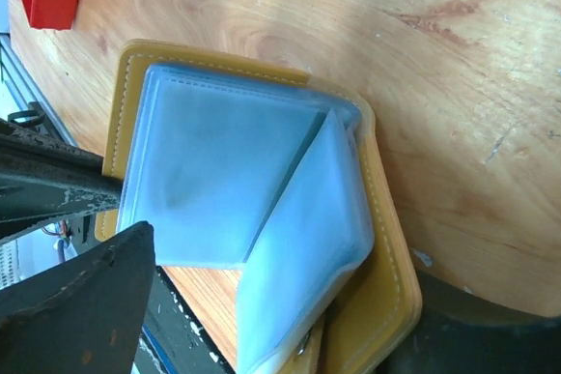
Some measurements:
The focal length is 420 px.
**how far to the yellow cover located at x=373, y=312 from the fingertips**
Looks like 68 millimetres.

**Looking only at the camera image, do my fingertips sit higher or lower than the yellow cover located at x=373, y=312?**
The fingertips are higher in the camera image.

